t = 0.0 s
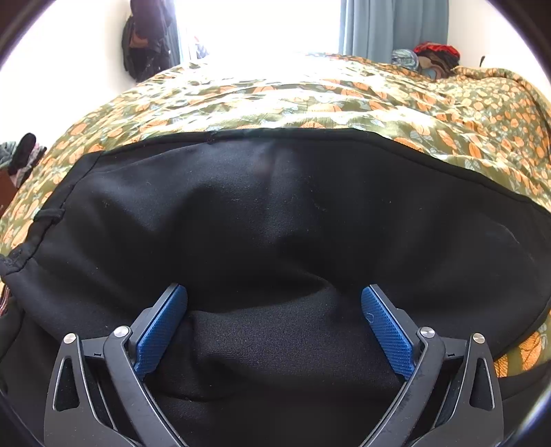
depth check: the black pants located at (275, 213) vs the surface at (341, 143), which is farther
the surface at (341, 143)
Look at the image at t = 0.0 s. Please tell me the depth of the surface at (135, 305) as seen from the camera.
4 in
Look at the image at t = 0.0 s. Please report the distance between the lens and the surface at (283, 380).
3 in
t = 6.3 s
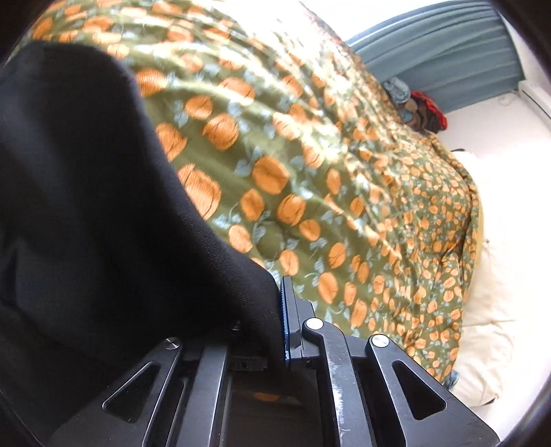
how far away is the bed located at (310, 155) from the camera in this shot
10 in
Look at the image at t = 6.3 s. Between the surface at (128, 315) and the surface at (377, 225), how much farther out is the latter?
12 in
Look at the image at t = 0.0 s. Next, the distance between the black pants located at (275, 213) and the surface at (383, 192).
3 in
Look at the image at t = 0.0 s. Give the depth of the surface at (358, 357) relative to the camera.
3 in
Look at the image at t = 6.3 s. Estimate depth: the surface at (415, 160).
31 in
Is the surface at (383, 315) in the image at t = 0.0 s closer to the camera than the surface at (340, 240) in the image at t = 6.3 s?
yes
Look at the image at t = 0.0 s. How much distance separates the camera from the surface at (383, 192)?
5 in
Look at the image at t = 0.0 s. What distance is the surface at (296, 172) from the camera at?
5 in
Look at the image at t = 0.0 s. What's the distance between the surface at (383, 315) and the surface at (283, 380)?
2 in
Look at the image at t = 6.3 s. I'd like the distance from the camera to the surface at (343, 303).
11 in
